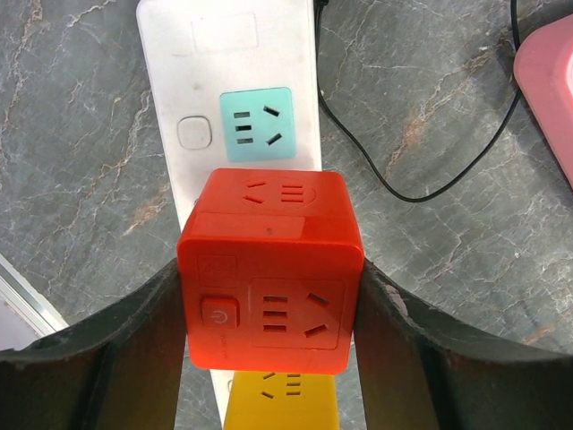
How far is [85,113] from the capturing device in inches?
8.49

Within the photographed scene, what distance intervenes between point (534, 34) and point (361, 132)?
87mm

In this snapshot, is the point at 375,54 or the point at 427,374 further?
the point at 375,54

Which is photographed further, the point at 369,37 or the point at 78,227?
the point at 78,227

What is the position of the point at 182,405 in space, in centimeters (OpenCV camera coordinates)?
(-8.2, 15.0, 30.1)

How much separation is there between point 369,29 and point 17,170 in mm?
219

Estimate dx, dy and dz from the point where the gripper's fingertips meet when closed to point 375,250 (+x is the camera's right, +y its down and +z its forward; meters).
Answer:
(0.061, 0.003, 0.093)

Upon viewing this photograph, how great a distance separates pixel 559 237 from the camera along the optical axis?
0.770 feet

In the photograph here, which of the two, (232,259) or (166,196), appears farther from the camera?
(166,196)

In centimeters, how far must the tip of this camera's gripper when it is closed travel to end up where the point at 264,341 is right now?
2.9

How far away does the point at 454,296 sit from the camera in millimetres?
253

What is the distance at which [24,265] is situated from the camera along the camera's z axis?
0.840 feet

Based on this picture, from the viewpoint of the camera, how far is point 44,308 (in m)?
0.276

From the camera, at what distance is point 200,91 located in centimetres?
18.0

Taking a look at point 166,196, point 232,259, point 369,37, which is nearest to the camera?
point 232,259

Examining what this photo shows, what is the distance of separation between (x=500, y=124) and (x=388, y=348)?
16.7cm

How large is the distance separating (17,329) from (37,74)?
21.3cm

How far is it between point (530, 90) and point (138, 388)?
0.640ft

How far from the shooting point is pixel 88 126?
21.9 centimetres

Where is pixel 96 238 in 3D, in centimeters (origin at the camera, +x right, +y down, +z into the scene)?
(-12.3, 1.5, 24.6)

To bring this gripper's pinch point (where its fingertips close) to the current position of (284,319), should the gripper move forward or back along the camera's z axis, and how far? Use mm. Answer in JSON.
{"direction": "back", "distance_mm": 20}

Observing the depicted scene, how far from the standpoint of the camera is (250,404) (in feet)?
0.675

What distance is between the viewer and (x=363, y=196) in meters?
0.229

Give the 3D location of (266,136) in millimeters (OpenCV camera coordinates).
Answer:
(-10, -38, 187)

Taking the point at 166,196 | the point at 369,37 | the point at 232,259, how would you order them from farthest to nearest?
the point at 166,196 > the point at 369,37 > the point at 232,259

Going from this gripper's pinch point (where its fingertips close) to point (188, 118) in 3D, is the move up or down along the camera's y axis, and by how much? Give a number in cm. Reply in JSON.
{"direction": "up", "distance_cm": 6.5}

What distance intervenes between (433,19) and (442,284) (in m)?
0.155
